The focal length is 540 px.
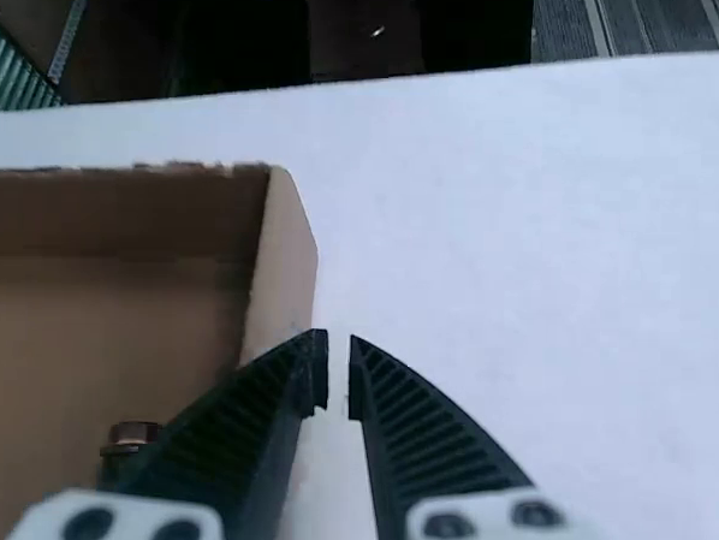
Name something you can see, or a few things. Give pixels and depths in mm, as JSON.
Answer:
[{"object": "box wall", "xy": [284, 257], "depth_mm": 156}]

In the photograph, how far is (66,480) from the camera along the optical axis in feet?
0.57

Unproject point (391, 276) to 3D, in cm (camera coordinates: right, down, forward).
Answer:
(1.1, 0.2, 18.8)

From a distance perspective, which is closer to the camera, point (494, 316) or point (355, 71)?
point (494, 316)

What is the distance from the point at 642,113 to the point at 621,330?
0.274 feet

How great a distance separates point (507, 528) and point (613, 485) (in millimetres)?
98

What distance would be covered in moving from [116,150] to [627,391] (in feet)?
0.70

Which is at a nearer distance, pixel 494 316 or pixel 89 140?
pixel 494 316

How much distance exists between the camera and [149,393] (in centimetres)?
18.1

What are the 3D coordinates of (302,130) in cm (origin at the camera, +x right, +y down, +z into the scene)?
(-2.3, -5.6, 21.9)

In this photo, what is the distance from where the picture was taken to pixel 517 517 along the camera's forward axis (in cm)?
7.6

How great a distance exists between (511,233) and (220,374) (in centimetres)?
11.0

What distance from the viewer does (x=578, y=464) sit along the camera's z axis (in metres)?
0.16

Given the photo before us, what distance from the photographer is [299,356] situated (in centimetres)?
12.5

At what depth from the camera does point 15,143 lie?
9.47 inches

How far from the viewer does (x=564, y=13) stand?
1.10 metres

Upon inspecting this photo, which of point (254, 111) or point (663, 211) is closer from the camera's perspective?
point (663, 211)

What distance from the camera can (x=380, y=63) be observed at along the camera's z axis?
102.5 cm
